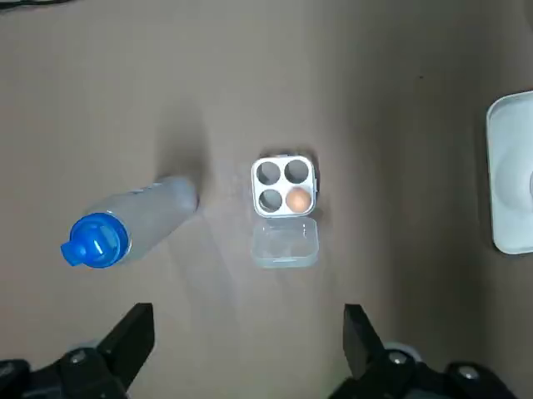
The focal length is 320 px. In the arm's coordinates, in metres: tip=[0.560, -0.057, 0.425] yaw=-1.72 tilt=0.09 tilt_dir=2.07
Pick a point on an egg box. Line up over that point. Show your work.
Egg box: at (285, 185)
Going straight down, the gripper lands at: (284, 191)
Error right in the picture ~ 0.001 m
Error up in the picture ~ 0.009 m
Picture right, in the arm's axes = (cos(yaw), sin(yaw)) = (cos(-1.72), sin(-1.72)) = (-0.149, -0.989)
Picture up, in the arm's axes = (-sin(yaw), cos(yaw)) = (0.989, -0.149)
Move = error right * picture right + error up * picture up = 0.001 * (-0.149, -0.989) + 0.009 * (0.989, -0.149) = (0.009, -0.002) m
New position = tip + move = (0.560, -0.057) + (0.009, -0.002) = (0.569, -0.059) m
Length of the move = sqrt(0.009**2 + (-0.002)**2) = 0.009 m
Lined up to begin with (within 0.02 m)? 0.009 < 0.02, so yes
